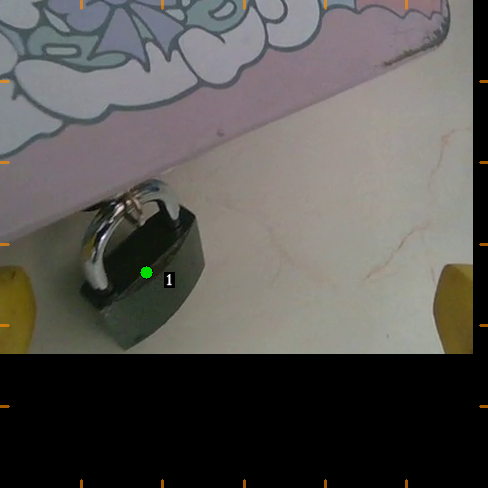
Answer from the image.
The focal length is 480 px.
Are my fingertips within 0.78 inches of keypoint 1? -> no
